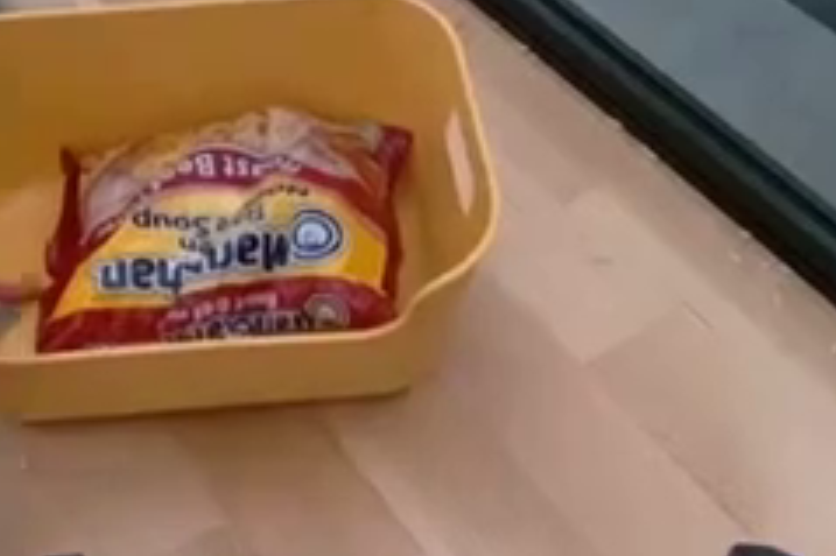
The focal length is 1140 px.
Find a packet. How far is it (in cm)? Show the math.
Pixel: (225, 236)
Edge pixels: (53, 238), (391, 214)
Size in pixels = sqrt((391 - 53)^2 + (238 - 214)^2) = 339 px
Physical size: about 12.5 cm
Depth = focal length * physical size / size in pixels = 1140 * 12.5 / 339 = 42.0 cm
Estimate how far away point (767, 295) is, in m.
0.440
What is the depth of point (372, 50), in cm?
43.3
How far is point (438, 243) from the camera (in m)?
0.402
